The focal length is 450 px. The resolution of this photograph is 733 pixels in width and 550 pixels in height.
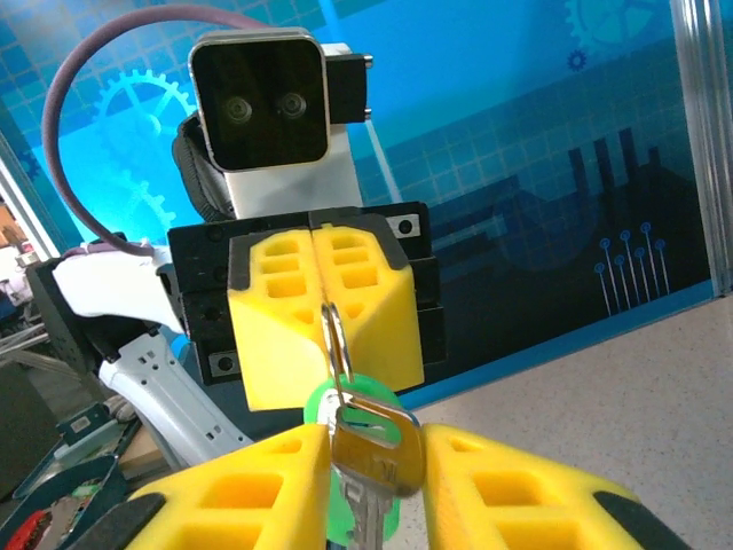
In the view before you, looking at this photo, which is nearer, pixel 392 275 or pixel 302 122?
pixel 392 275

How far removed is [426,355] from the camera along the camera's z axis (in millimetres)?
182

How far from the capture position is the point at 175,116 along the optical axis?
0.662 m

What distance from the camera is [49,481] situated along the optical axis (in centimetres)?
80.8

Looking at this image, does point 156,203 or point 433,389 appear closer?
point 156,203

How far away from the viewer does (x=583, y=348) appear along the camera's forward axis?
727mm

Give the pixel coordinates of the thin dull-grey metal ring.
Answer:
(332, 338)

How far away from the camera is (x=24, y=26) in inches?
24.50

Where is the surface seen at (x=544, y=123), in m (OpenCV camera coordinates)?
(0.276, -0.244, 0.696)

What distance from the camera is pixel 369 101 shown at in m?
0.670

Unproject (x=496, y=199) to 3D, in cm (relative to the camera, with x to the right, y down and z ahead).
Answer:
(20.7, -12.9, 72.5)

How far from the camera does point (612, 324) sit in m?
0.788

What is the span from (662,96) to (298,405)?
2.704 feet

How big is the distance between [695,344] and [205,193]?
69.8cm

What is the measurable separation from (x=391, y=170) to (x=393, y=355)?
0.619m

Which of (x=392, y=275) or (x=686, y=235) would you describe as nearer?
(x=392, y=275)

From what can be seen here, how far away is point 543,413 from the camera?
24.63 inches

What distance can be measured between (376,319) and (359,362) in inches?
0.45

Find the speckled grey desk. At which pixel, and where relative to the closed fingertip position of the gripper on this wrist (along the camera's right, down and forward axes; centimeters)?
(664, 413), offset (36.4, 13.0, 45.4)
